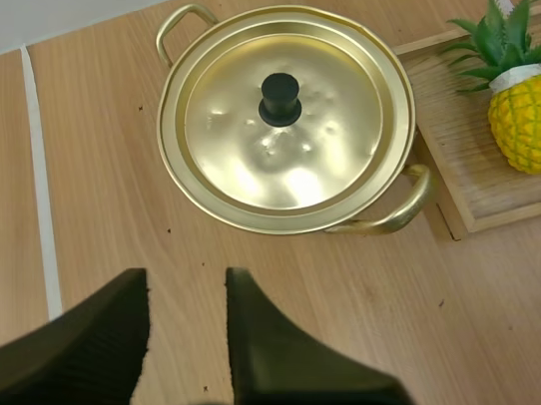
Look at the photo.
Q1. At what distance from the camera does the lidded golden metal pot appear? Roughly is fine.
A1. Roughly 11 inches

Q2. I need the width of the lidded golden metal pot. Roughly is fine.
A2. Roughly 7 inches

